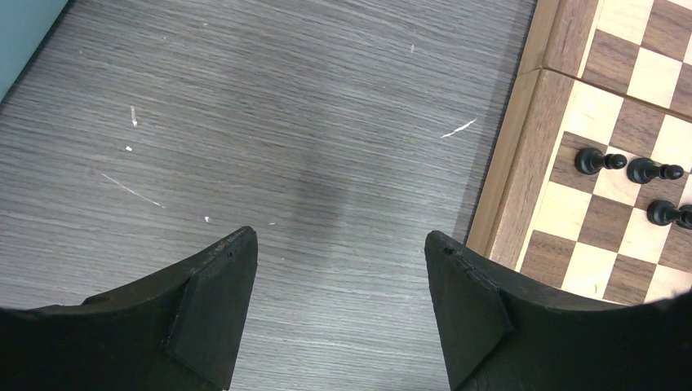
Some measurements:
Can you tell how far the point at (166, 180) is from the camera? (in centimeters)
19.5 cm
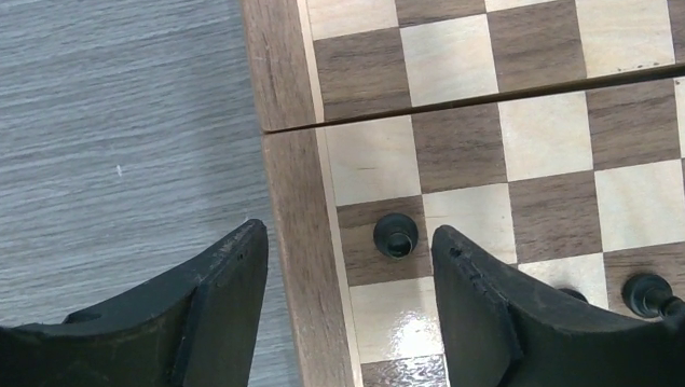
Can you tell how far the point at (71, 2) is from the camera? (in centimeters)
19.4 cm
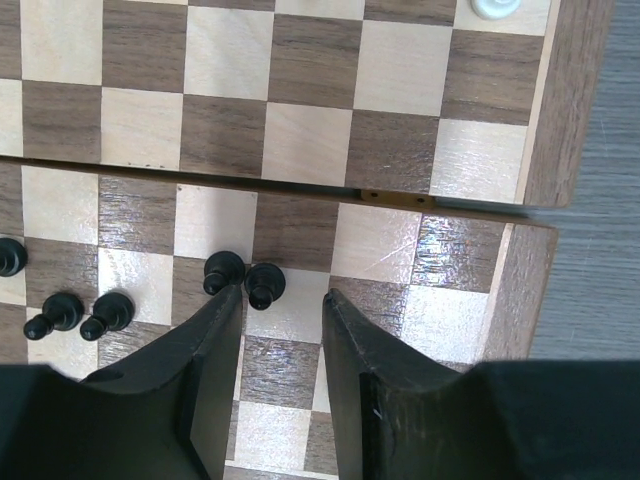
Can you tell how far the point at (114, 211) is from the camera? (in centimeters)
16.1 cm
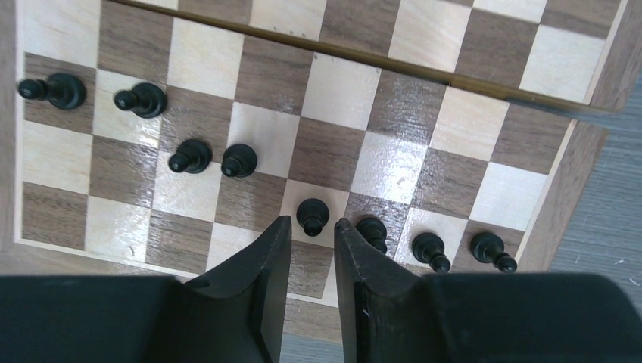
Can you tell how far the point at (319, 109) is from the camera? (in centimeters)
14.8 cm
